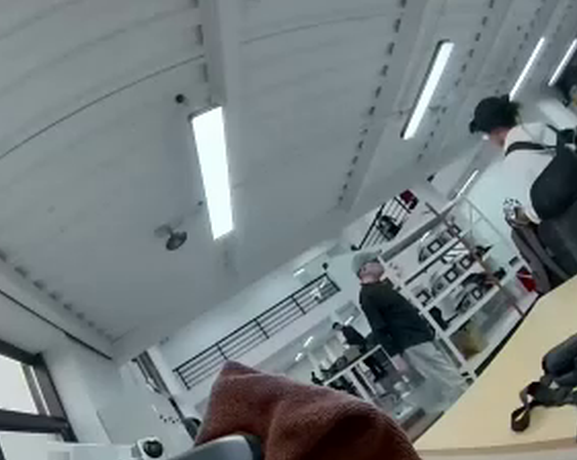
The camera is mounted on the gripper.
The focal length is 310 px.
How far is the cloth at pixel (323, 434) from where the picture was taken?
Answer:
12 cm
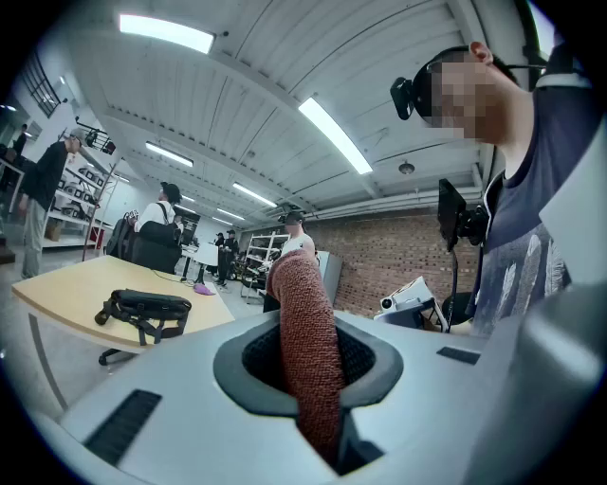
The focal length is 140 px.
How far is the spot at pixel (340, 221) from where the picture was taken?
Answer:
342 cm
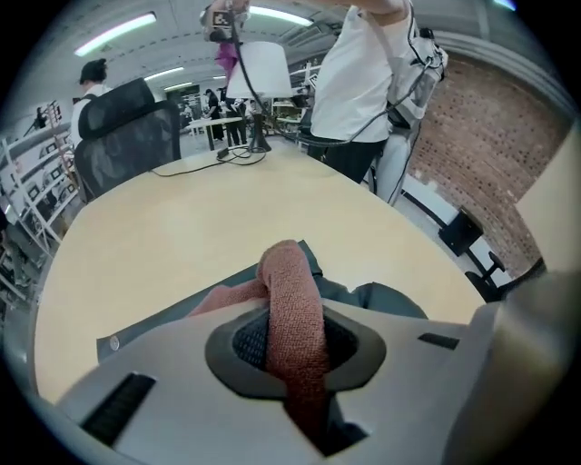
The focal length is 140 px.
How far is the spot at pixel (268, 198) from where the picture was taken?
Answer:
27 cm
